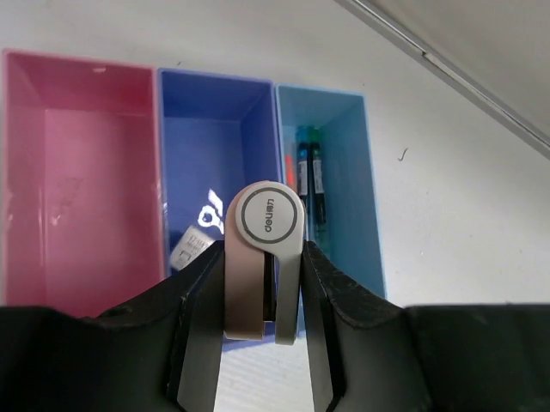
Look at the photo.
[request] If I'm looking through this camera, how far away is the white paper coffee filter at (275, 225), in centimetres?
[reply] Not in the image
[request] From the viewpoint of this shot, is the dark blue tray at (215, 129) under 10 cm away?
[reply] No
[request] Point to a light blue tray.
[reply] (344, 154)
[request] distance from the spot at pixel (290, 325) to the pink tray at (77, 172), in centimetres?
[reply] 19.1
